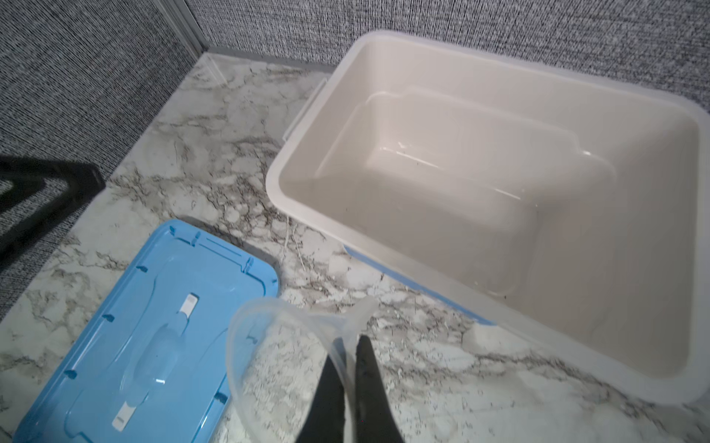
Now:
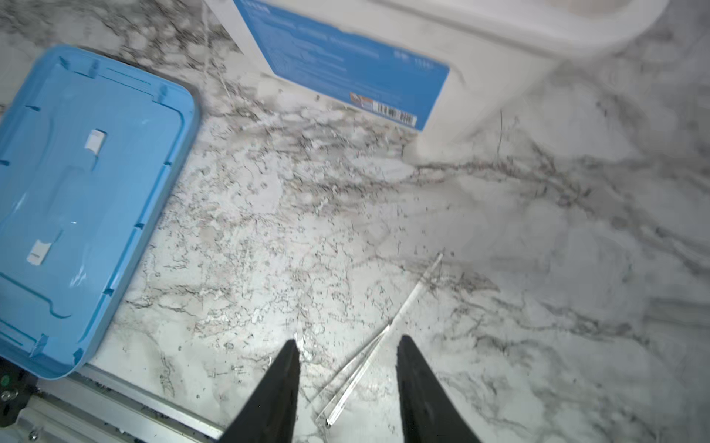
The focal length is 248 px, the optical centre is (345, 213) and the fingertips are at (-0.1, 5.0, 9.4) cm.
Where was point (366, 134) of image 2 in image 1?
[427, 318]
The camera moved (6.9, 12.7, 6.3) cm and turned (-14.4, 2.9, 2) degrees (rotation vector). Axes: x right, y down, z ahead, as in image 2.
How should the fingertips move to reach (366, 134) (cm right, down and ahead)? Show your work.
Match in image 1: (427, 318)
Lens distortion: small, but non-square pixels can throw off triangulation
Depth ≈ 29.0 cm
Right of the camera ≈ 2.5 cm
Down from the camera ≈ -8.6 cm
From the fingertips = (right, down, depth) - fingertips = (2.5, -8.6, 29.0) - (-0.1, 5.0, 9.4) = (2.6, -13.6, 19.6) cm
Between the fingers? no
